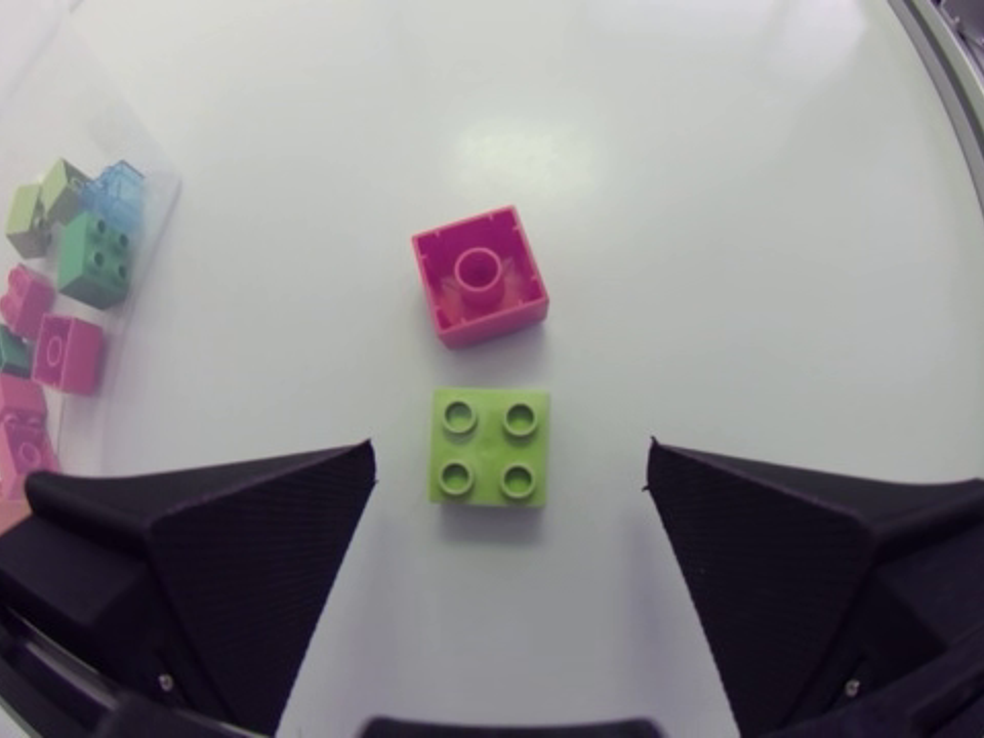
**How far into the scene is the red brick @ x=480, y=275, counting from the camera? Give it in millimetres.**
Looks like 135 mm.

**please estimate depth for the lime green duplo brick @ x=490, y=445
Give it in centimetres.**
Close to 12.0 cm.

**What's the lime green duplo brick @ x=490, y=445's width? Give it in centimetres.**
3.0 cm

